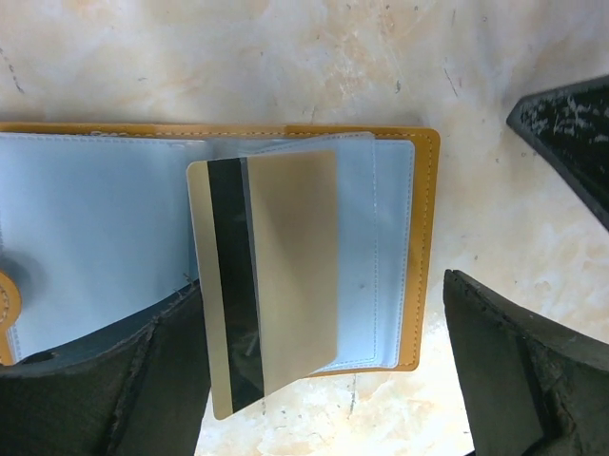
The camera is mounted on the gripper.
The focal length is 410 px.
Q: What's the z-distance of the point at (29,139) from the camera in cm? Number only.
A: 12.9
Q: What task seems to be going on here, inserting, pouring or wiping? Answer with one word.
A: Inserting
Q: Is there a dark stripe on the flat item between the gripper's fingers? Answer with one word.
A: Yes
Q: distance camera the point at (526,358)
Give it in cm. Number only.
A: 8.0
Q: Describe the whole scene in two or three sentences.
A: A light blue wallet with tan stitched edging lies open on a cream, marbled surface. A gold-tan card with a black stripe sits at an angle against the wallet's right side. Black gripper fingers reach in from the bottom of the view, and another dark object is at the right edge.
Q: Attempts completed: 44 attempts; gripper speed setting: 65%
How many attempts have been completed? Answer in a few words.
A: 44 attempts
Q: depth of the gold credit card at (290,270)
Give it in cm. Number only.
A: 14.1
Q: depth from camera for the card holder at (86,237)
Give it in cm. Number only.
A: 13.8
